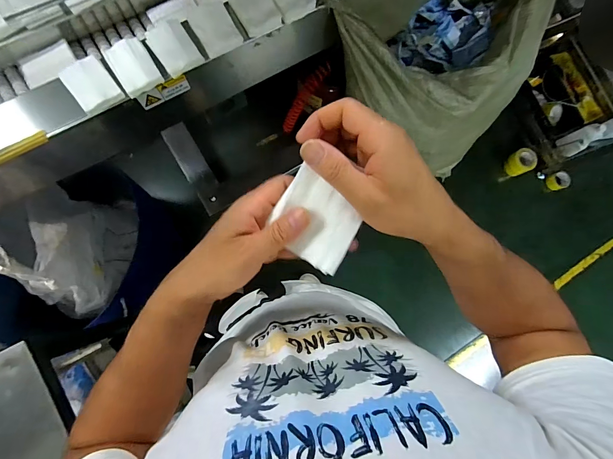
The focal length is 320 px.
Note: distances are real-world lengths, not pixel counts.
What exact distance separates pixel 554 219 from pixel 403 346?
173.1 cm

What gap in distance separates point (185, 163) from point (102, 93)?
78.6 cm

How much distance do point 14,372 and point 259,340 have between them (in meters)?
0.500

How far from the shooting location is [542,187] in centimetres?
159.4

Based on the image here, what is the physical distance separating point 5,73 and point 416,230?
0.852 meters

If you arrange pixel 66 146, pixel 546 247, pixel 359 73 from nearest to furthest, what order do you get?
pixel 359 73, pixel 66 146, pixel 546 247

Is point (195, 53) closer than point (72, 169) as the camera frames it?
Yes

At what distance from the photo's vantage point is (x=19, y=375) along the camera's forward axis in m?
0.542

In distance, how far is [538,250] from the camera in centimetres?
161.2

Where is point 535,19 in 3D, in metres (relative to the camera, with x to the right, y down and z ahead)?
(0.619, -0.567, 0.862)

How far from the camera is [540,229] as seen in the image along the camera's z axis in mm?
1618

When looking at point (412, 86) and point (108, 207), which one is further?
point (108, 207)

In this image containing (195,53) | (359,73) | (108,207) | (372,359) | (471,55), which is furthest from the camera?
(108,207)

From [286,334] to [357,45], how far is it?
69.6 cm

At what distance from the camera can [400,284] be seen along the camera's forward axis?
1.357 metres

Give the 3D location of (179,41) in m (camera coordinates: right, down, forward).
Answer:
(-0.241, -0.355, 0.602)

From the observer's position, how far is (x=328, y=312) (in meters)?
0.384

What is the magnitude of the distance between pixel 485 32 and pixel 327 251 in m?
0.956

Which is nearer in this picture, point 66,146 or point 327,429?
point 327,429

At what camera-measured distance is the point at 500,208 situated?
5.575ft

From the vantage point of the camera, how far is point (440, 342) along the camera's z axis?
143.7cm

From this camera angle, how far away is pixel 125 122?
1341mm

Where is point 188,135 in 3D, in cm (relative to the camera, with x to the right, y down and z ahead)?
(-50.5, -40.5, 136.8)
